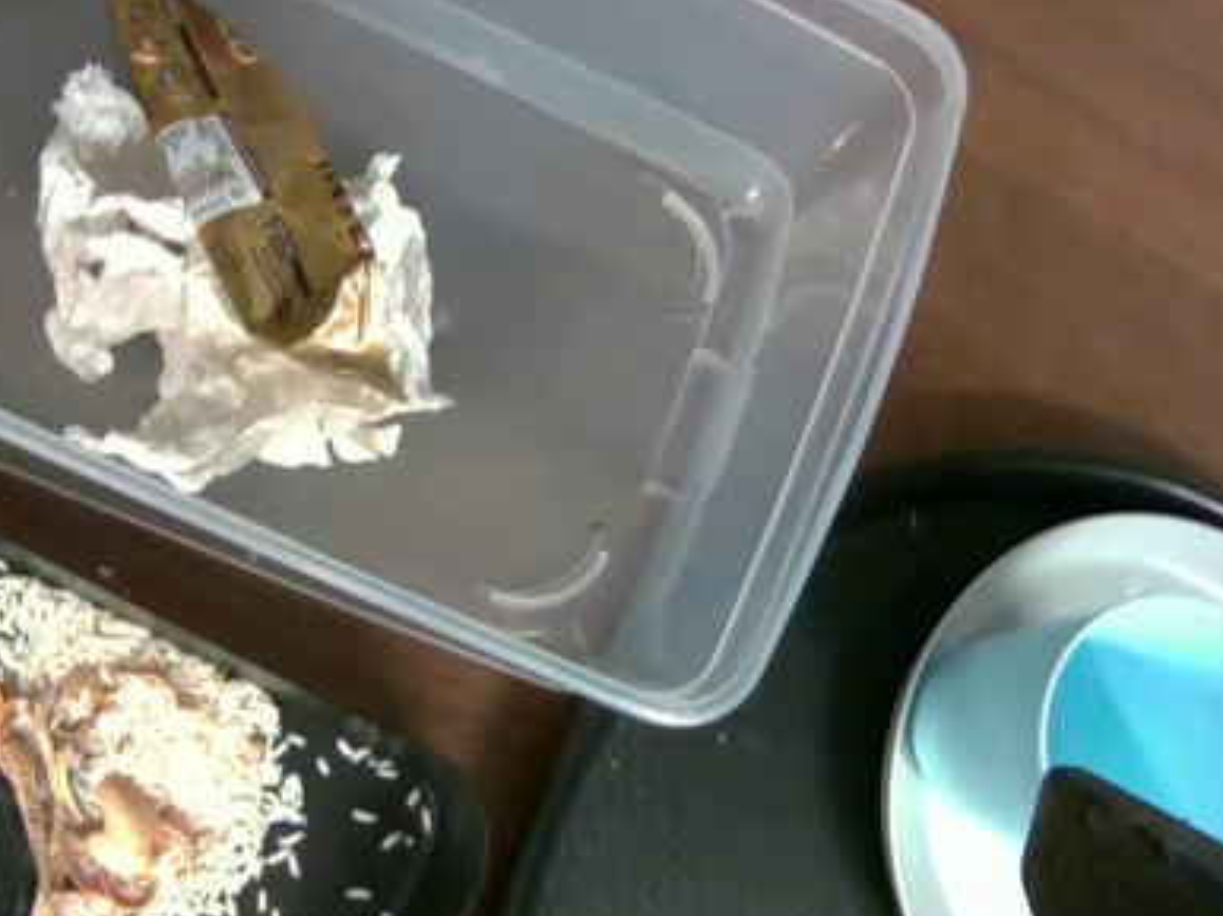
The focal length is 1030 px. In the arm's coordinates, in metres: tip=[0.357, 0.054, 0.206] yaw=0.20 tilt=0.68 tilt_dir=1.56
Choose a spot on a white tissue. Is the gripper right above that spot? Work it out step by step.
White tissue: at (258, 404)
Going straight down, the gripper lands at: (410, 728)
Error right in the picture ≈ -0.044 m
Error up in the picture ≈ 0.082 m
Picture right, in the arm's axes = (cos(yaw), sin(yaw)) = (cos(0.20), sin(0.20)) = (0.980, 0.199)
Picture up, in the arm's axes = (-sin(yaw), cos(yaw)) = (-0.199, 0.980)
Move = error right · picture right + error up · picture up = -0.044 · (0.980, 0.199) + 0.082 · (-0.199, 0.980) = (-0.059, 0.072) m
New position = tip + move = (0.357, 0.054) + (-0.059, 0.072) = (0.298, 0.126) m
Length of the move = √((-0.059)² + 0.072²) = 0.093 m
Lined up (within 0.02 m)? 0.093 ≥ 0.02, so no
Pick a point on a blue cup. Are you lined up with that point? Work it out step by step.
Blue cup: at (1145, 695)
Going straight down, the gripper lands at: (410, 728)
Error right in the picture ≈ 0.201 m
Error up in the picture ≈ 0.009 m
Picture right, in the arm's axes = (cos(yaw), sin(yaw)) = (cos(0.20), sin(0.20)) = (0.980, 0.199)
Picture up, in the arm's axes = (-sin(yaw), cos(yaw)) = (-0.199, 0.980)
Move = error right · picture right + error up · picture up = 0.201 · (0.980, 0.199) + 0.009 · (-0.199, 0.980) = (0.195, 0.049) m
New position = tip + move = (0.357, 0.054) + (0.195, 0.049) = (0.552, 0.103) m
Length of the move = √(0.195² + 0.049²) = 0.201 m
Lined up (within 0.02 m)? 0.201 ≥ 0.02, so no
